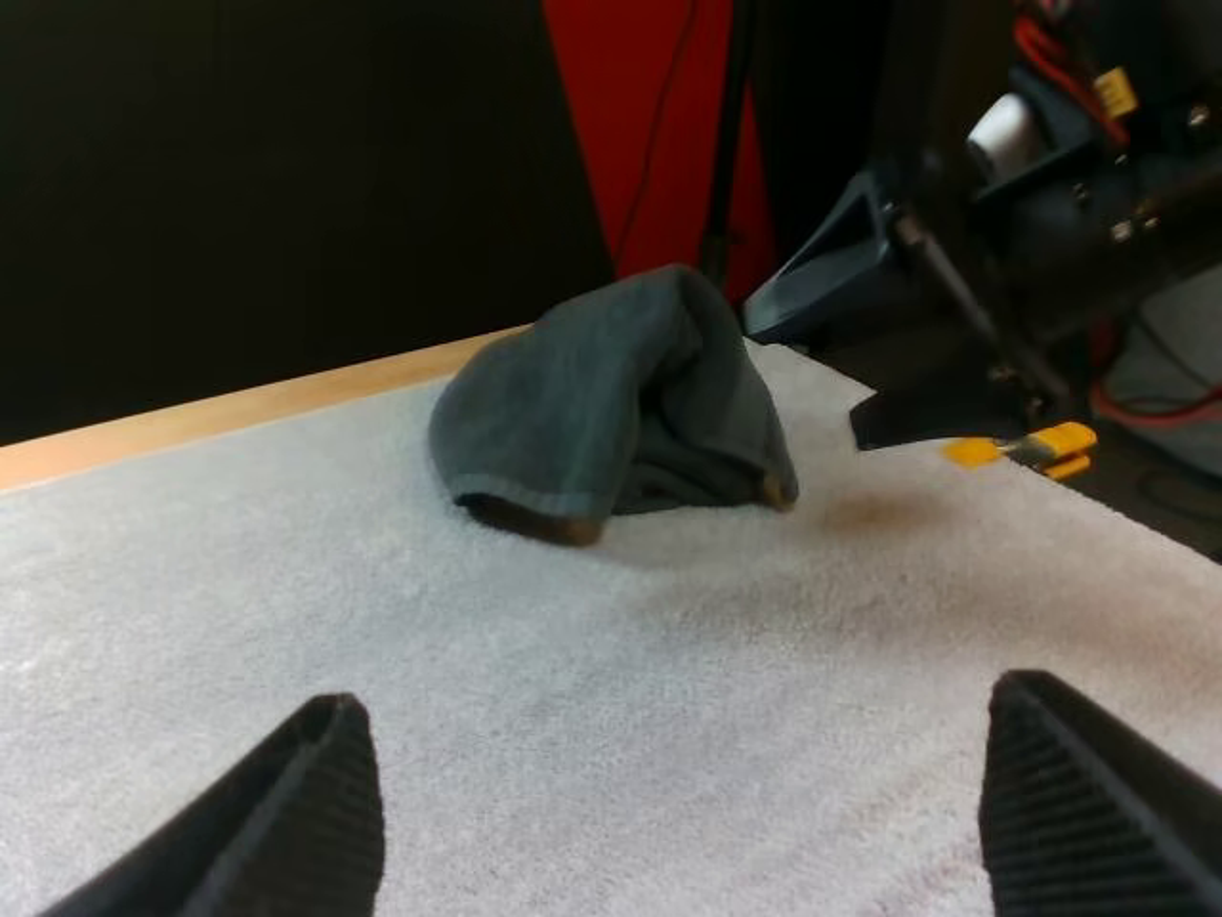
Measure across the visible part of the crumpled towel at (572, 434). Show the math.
Actual size: about 20.8 cm
Edges: (438, 476), (761, 377)
Apparent size = sqrt((761 - 438)^2 + (476 - 377)^2) = 338 px
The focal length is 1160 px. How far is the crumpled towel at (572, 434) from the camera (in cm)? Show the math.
Depth = focal length * actual size / apparent size = 1160 * 20.8 / 338 = 71.4 cm
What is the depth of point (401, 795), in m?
0.49
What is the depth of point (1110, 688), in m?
0.56
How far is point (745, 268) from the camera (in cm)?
152.2
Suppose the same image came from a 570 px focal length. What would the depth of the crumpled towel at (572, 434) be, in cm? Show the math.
Depth = focal length * actual size / apparent size = 570 * 20.8 / 338 = 35.1 cm
